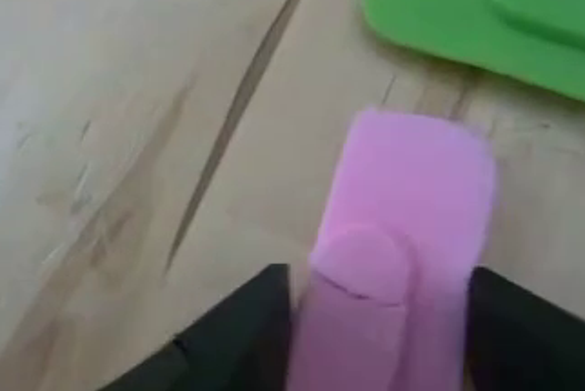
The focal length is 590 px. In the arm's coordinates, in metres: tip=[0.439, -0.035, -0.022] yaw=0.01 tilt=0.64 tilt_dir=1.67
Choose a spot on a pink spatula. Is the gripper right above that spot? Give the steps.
Pink spatula: pixel (395, 266)
Spot straight below the gripper: (377, 291)
Offset right in the picture ~ 0.003 m
Offset up in the picture ~ 0.004 m
Picture right, in the arm's axes = (cos(yaw), sin(yaw)) = (cos(0.01), sin(0.01)) = (1.000, 0.010)
Picture up, in the arm's axes = (-sin(yaw), cos(yaw)) = (-0.010, 1.000)
Move = offset right * picture right + offset up * picture up = 0.003 * (1.000, 0.010) + 0.004 * (-0.010, 1.000) = (0.003, 0.004) m
New position = tip + move = (0.439, -0.035) + (0.003, 0.004) = (0.442, -0.031) m
Length of the move = sqrt(0.003**2 + 0.004**2) = 0.005 m
Lined up (within 0.02 m)? 0.005 < 0.02, so yes
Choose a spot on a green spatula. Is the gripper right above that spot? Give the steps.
Green spatula: pixel (509, 8)
Spot straight below the gripper: (377, 291)
Offset right in the picture ~ 0.028 m
Offset up in the picture ~ 0.054 m
Picture right, in the arm's axes = (cos(yaw), sin(yaw)) = (cos(0.01), sin(0.01)) = (1.000, 0.010)
Picture up, in the arm's axes = (-sin(yaw), cos(yaw)) = (-0.010, 1.000)
Move = offset right * picture right + offset up * picture up = 0.028 * (1.000, 0.010) + 0.054 * (-0.010, 1.000) = (0.027, 0.054) m
New position = tip + move = (0.439, -0.035) + (0.027, 0.054) = (0.466, 0.019) m
Length of the move = sqrt(0.027**2 + 0.054**2) = 0.060 m
Lined up (within 0.02 m)? 0.060 >= 0.02, so no
